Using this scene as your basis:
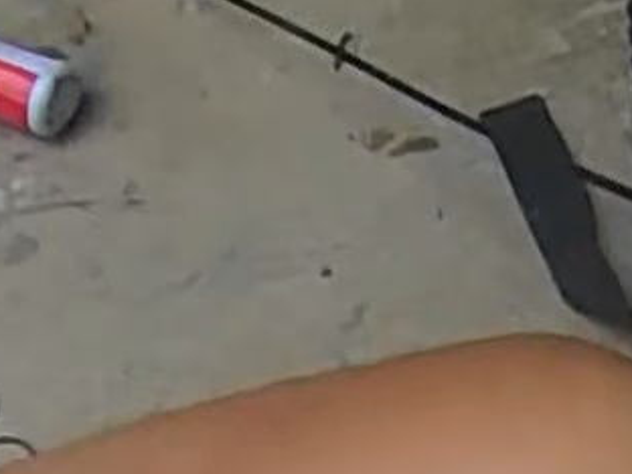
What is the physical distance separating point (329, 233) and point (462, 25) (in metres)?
0.147

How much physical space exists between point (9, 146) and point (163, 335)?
0.147m

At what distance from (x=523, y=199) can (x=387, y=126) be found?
0.320ft

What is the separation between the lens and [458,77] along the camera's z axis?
0.797m

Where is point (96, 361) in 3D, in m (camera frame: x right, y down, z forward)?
(-0.107, 0.060, 0.690)

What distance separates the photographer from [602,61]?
2.525ft

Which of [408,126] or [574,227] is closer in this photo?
[574,227]

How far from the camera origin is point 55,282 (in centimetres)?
71.9

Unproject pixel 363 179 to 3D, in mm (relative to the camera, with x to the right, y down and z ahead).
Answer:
(25, -31, 754)

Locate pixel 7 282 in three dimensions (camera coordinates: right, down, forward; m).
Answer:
(-0.156, 0.023, 0.720)

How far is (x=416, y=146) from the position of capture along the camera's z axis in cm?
75.7

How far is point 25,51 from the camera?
74.1 centimetres

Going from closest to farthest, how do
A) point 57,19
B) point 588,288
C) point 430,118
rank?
point 588,288 → point 430,118 → point 57,19

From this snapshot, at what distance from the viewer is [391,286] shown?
71.2 centimetres

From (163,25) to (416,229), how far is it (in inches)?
7.78

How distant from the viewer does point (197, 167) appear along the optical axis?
0.762m

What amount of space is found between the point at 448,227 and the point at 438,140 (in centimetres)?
5.2

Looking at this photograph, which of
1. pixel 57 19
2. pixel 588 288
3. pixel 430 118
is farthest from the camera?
pixel 57 19

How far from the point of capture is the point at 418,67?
2.575ft

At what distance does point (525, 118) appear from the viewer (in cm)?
76.9

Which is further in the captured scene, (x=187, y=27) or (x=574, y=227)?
(x=187, y=27)

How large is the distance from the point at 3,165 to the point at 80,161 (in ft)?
0.134
